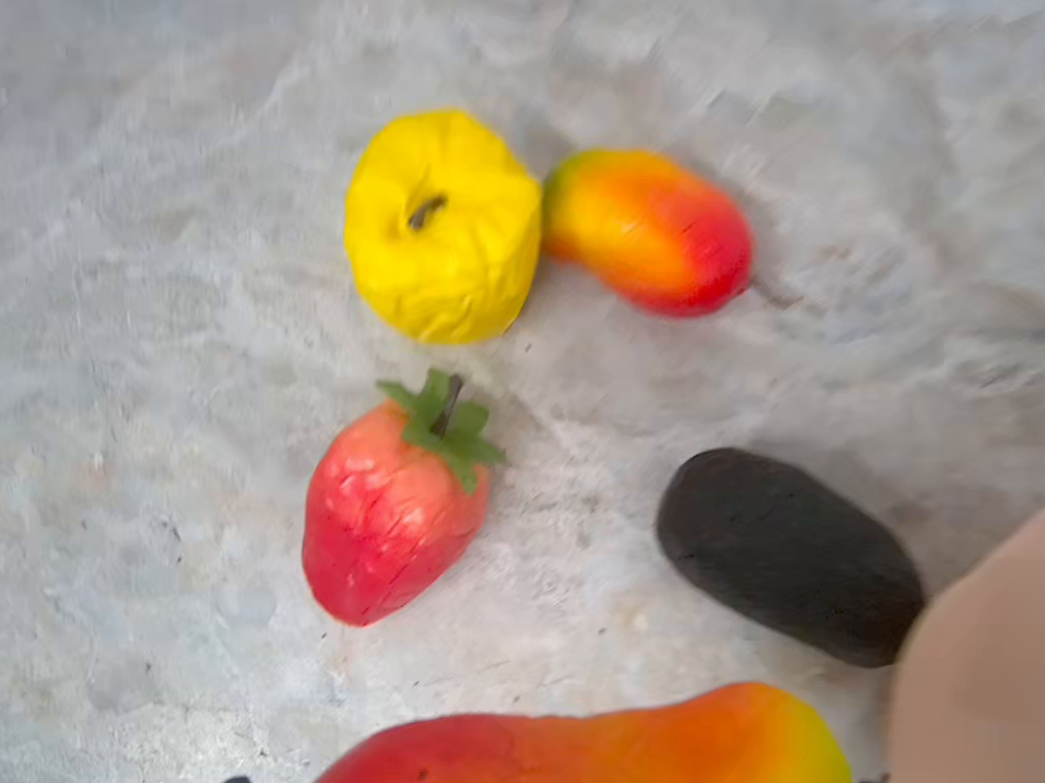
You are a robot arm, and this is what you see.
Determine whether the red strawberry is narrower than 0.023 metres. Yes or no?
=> No.
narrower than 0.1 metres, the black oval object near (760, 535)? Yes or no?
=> Yes.
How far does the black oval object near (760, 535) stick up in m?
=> 0.044
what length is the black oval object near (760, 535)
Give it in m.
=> 0.086
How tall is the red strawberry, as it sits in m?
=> 0.045
